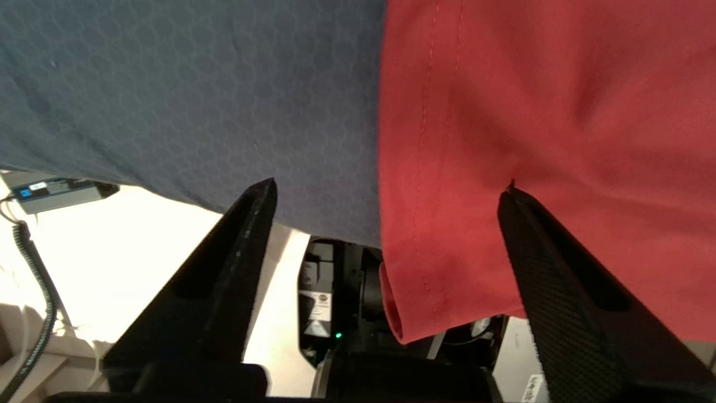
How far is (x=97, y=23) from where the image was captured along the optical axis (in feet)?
0.387

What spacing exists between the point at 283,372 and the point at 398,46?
0.669 meters

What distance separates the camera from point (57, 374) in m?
1.137

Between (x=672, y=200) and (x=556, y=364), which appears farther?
(x=672, y=200)

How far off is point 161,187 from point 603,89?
0.179 meters

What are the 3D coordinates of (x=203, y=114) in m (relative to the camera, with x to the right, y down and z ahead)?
(-0.055, -0.033, 0.133)

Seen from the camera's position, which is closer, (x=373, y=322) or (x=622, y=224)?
(x=622, y=224)

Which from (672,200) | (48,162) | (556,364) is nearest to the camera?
(556,364)

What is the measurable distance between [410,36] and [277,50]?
0.042 m

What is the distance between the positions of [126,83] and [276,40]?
0.060 m

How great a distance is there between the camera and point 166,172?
0.161 meters

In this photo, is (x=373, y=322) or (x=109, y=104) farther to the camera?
(x=373, y=322)

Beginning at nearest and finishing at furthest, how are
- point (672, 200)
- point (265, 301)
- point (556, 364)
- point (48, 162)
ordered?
1. point (556, 364)
2. point (672, 200)
3. point (48, 162)
4. point (265, 301)

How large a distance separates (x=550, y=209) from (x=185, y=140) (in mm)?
137

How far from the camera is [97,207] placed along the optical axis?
32.83 inches

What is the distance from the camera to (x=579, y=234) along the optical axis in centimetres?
12.7

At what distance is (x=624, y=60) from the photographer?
101 millimetres

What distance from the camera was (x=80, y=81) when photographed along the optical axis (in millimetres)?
132

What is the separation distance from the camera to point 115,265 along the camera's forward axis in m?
0.918

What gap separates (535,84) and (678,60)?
0.121 ft

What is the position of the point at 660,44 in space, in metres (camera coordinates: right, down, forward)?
(0.082, -0.043, 0.098)

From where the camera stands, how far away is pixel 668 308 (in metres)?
0.141

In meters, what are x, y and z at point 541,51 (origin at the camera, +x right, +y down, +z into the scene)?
(0.054, -0.044, 0.105)
